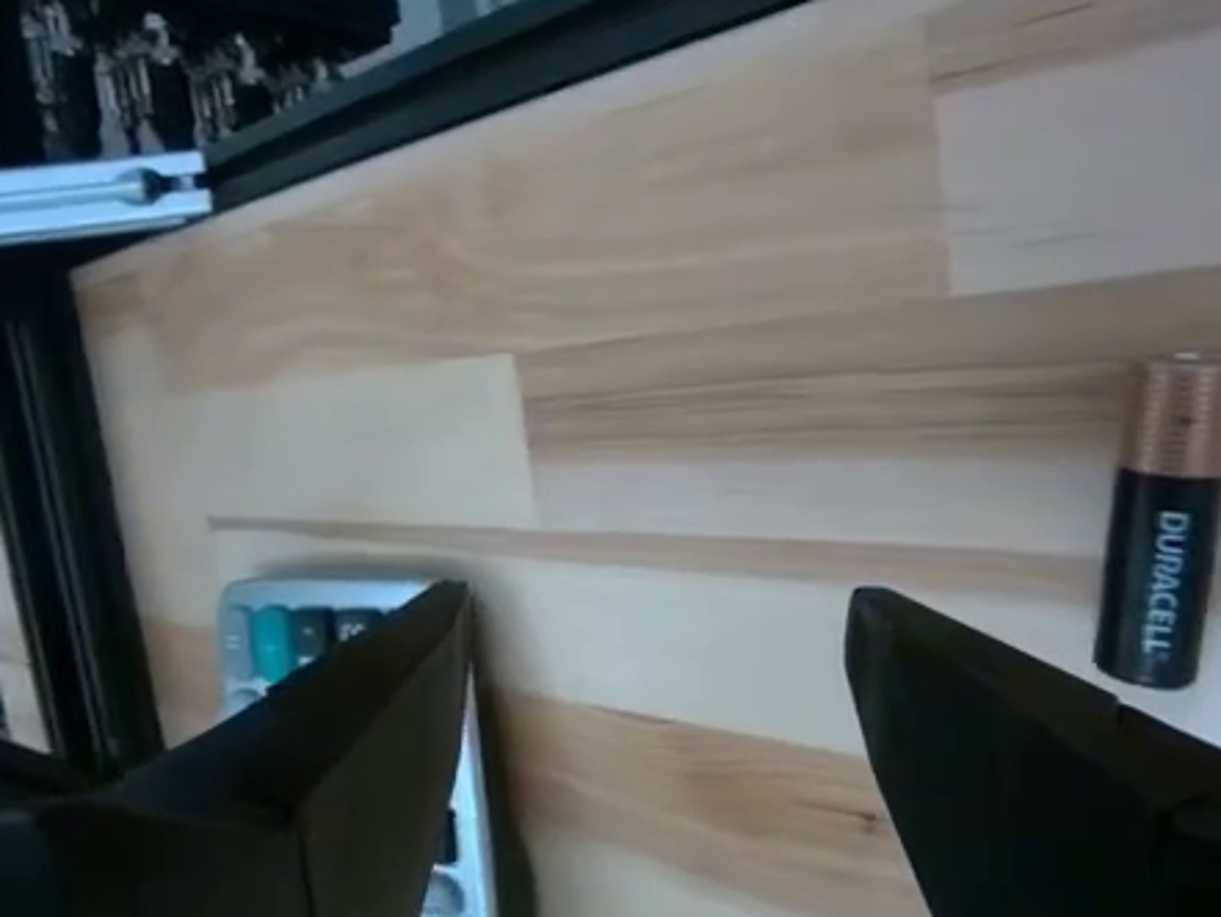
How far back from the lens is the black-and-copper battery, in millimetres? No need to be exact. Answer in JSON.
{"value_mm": 121}
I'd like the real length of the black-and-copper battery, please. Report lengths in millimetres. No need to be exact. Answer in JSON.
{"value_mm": 47}
